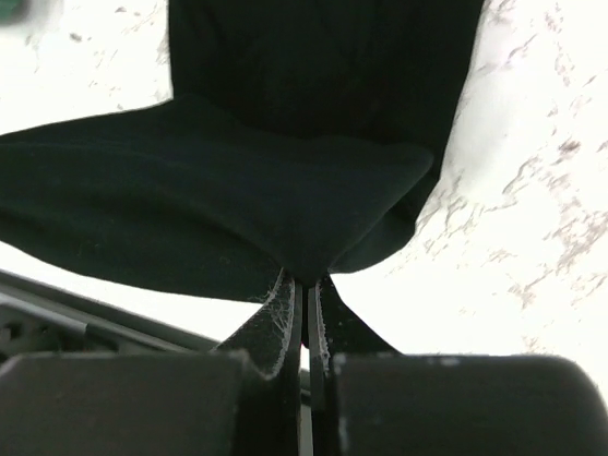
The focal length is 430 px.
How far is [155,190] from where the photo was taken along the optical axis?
0.19 m

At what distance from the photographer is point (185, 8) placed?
0.37 meters

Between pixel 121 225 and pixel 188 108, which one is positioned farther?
pixel 188 108

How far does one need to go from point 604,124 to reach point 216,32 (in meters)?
0.30

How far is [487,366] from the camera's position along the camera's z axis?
0.03 meters

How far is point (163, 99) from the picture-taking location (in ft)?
1.33

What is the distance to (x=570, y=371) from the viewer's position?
33mm

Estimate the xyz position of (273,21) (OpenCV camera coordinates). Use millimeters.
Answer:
(-24, -166, 337)

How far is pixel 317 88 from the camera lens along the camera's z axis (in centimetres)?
33.4

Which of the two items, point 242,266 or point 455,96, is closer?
point 242,266

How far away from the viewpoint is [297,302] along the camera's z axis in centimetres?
10.8

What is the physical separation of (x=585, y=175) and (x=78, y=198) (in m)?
0.31

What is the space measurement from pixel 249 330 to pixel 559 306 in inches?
11.73

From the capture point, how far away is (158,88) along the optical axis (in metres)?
0.40

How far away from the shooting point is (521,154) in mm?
300

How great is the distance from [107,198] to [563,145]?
28.9 centimetres

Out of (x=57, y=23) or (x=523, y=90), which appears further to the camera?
(x=57, y=23)

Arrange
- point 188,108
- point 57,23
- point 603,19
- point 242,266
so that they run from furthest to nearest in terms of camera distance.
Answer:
point 57,23 → point 188,108 → point 603,19 → point 242,266

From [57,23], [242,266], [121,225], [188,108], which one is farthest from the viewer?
[57,23]

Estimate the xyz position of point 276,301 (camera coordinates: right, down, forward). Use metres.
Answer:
(-0.007, 0.018, 0.108)

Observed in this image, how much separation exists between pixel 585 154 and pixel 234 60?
277 millimetres

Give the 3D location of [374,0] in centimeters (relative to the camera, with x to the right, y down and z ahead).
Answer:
(5.2, -16.7, 30.5)

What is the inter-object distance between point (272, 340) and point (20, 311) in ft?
1.89
